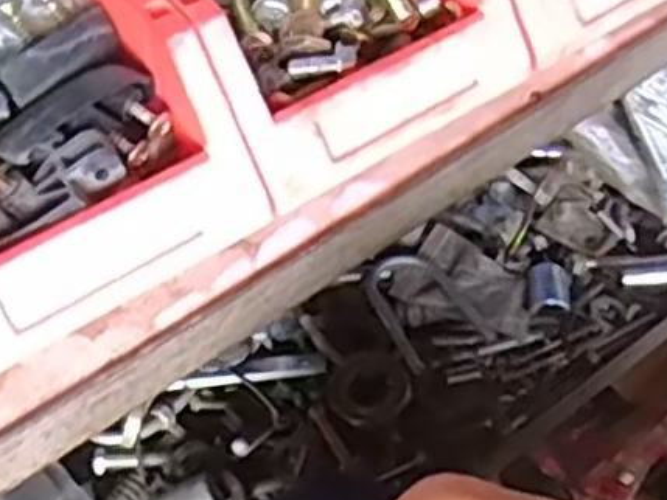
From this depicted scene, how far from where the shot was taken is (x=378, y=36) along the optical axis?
0.348m

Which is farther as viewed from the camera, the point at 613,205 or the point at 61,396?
the point at 613,205

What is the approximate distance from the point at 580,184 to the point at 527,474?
0.247m

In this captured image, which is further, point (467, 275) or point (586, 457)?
point (586, 457)

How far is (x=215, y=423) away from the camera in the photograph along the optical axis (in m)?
0.582

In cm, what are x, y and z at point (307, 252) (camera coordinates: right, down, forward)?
(-0.9, 0.1, 33.1)

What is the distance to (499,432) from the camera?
0.582 metres

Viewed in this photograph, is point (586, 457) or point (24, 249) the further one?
point (586, 457)

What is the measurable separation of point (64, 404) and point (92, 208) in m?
0.058

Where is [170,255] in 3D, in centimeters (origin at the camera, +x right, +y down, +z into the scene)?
(-4.8, 0.1, 30.0)

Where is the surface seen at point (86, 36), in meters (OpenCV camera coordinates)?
(-0.077, -0.066, 0.313)

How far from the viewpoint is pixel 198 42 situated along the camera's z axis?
0.965 feet

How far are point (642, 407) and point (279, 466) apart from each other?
376 mm

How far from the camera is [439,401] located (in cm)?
58.9

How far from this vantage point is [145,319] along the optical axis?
1.043 feet

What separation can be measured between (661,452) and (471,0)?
1.945 feet

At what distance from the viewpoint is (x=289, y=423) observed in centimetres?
59.0

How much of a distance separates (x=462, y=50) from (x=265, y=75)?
6.6 centimetres

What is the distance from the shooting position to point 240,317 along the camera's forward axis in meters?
0.327

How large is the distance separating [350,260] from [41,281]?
0.107 meters

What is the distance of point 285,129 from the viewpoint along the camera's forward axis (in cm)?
31.1

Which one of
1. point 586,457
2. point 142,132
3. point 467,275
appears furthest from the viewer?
point 586,457

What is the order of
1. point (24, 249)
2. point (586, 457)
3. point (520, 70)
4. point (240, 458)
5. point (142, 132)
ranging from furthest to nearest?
point (586, 457)
point (240, 458)
point (520, 70)
point (142, 132)
point (24, 249)
